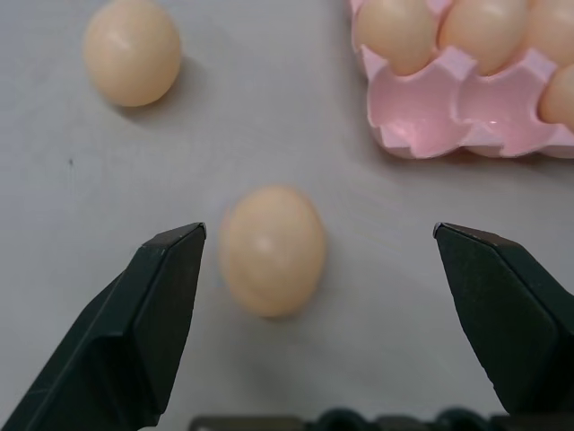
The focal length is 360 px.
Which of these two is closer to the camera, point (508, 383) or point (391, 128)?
point (508, 383)

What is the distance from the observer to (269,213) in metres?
0.122

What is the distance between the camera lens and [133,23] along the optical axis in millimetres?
141

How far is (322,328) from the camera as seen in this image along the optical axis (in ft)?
0.438

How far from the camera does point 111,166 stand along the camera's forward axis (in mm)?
151

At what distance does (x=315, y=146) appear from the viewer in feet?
0.568

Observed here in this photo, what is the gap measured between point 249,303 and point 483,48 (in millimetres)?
174

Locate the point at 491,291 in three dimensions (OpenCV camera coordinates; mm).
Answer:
(45, 16, 76)

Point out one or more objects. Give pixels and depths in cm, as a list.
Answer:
- loose egg (272,250): 11.7 cm

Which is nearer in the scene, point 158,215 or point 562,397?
point 562,397

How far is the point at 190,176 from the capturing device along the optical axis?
0.155 m

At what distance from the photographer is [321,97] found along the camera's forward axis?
188 millimetres

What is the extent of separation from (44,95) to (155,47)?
60 mm

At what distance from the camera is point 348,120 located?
18.4 cm

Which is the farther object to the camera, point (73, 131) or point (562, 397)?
point (73, 131)

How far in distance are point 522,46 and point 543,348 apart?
0.194 meters

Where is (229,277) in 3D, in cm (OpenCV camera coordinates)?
(-2.0, 2.1, 12.3)

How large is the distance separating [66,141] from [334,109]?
128 mm
